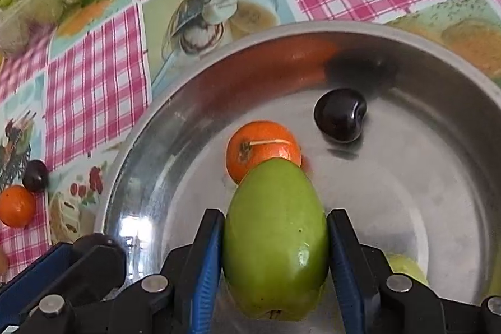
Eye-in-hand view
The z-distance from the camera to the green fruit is 4 in.
